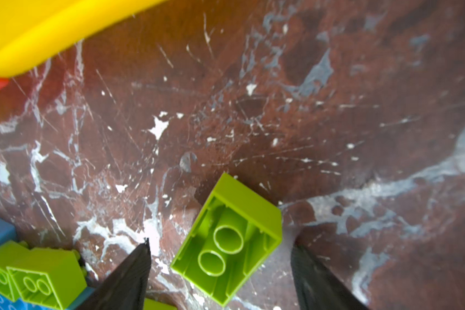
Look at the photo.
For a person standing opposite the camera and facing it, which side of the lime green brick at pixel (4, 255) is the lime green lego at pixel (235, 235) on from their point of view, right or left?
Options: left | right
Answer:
left
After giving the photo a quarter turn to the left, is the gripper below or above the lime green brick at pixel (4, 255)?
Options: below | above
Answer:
above
